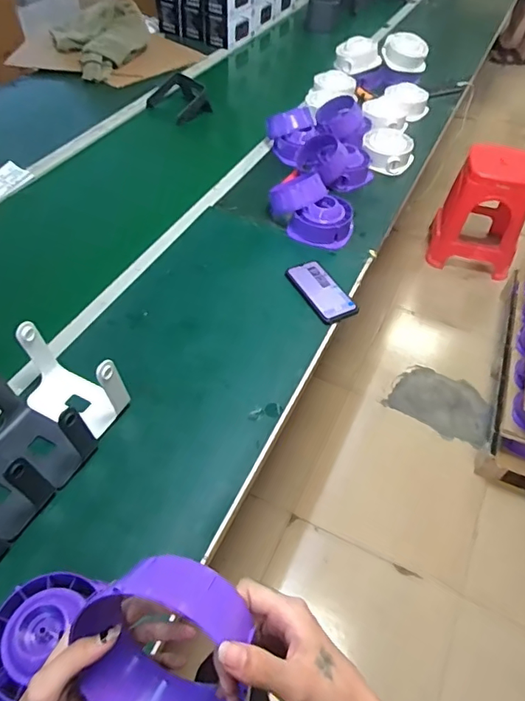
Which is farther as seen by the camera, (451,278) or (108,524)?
(451,278)

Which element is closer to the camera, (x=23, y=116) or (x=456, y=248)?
(x=23, y=116)

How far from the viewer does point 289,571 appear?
4.720 feet

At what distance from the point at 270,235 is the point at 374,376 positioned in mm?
976

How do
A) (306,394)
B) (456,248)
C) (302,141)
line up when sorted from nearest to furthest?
(302,141), (306,394), (456,248)

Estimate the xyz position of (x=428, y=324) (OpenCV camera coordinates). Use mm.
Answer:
(695, -110, 2079)

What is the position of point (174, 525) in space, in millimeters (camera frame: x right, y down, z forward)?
(-123, 244, 691)

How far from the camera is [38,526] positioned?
671 mm

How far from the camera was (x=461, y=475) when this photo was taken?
5.336 ft

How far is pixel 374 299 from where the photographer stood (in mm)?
2089

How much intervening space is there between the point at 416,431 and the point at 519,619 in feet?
2.03

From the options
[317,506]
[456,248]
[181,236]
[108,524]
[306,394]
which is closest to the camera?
[108,524]

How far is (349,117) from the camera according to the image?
1405mm

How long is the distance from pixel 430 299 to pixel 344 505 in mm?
1063

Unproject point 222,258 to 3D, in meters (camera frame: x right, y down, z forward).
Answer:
(-0.083, -0.190, 1.026)

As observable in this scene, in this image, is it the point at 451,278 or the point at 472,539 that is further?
the point at 451,278

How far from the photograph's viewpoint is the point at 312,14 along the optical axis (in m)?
2.13

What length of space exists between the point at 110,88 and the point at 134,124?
26.6 centimetres

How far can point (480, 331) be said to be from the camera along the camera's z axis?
2.09 m

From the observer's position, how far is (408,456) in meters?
1.69

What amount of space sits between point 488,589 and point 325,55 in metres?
2.20

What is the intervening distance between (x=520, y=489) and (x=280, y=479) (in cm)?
77.2

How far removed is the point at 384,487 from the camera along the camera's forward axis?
5.338 ft
